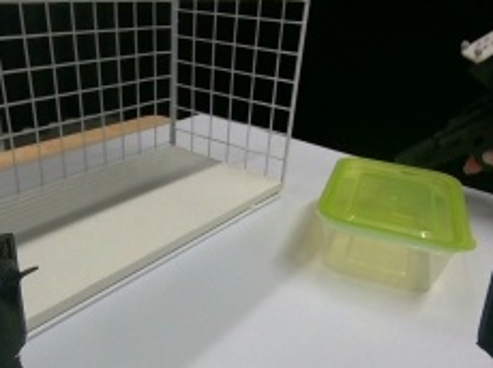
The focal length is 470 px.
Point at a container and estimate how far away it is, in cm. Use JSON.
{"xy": [395, 200], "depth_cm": 37.3}
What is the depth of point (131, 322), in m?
0.302
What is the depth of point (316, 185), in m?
0.521
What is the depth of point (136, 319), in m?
0.303
